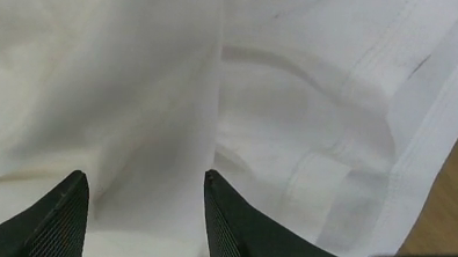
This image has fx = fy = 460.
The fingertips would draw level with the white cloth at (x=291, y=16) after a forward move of 0.048 m.
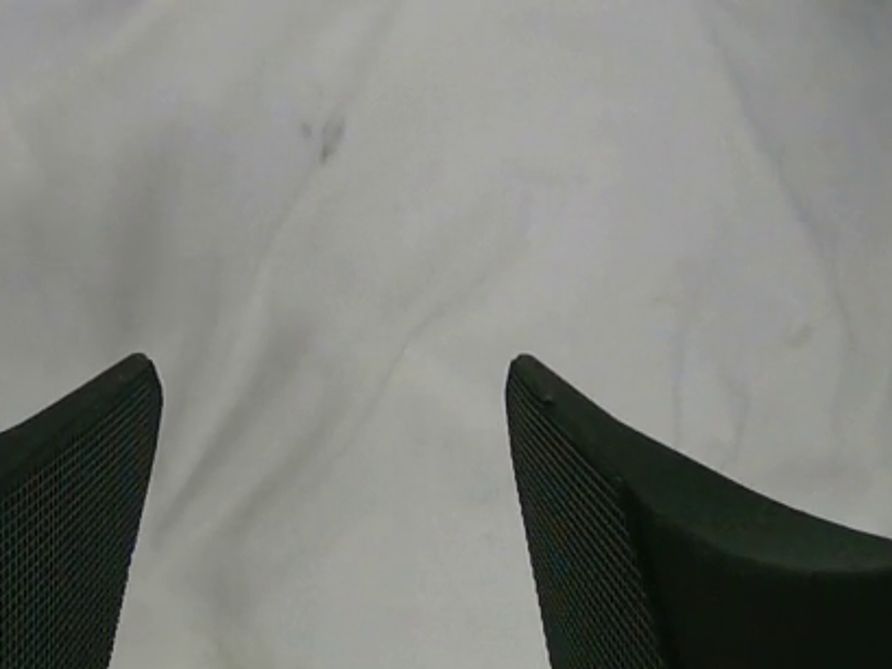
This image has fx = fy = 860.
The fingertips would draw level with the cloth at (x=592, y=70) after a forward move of 0.188 m.
